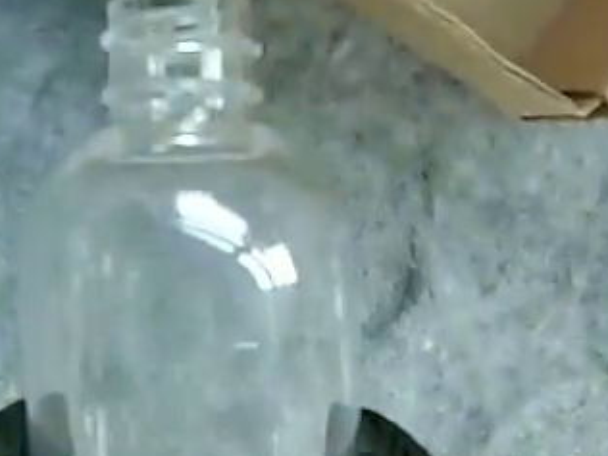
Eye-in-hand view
### what depth is the surface at column 362, row 29 at
I need it in cm.
Seen from the camera, the surface at column 362, row 29 lies at a depth of 18.4cm.

### How do the surface at column 564, row 101 and the surface at column 14, row 364 compare, which is closer to the camera?
Depth-wise, of the surface at column 564, row 101 and the surface at column 14, row 364, the nearer is the surface at column 564, row 101.

### I'd like the distance from the camera to the surface at column 572, row 160. I need it in cm.
From where the picture was taken, the surface at column 572, row 160 is about 19.2cm away.

### Find the distance between the surface at column 380, row 179 and the camera. I need it in cm.
Measured from the camera, the surface at column 380, row 179 is 18.7cm away.

### I'd like to know the distance between the surface at column 14, row 364 and the surface at column 380, row 179. I need it in cm.
The distance from the surface at column 14, row 364 to the surface at column 380, row 179 is 8.7cm.

